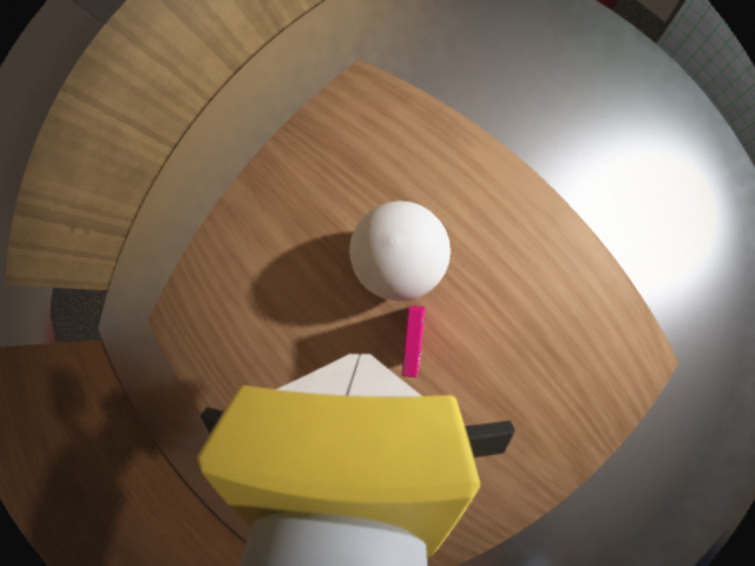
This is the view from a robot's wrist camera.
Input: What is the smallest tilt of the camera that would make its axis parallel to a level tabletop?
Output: 79°.
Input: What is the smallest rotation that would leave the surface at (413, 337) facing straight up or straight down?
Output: 0°.
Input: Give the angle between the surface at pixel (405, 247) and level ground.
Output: 12°.
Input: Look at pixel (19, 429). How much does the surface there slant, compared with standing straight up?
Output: 0°.
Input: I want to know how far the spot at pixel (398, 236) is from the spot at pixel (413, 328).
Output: 2.2in.
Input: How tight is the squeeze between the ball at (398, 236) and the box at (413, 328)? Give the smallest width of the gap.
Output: 0.2in.
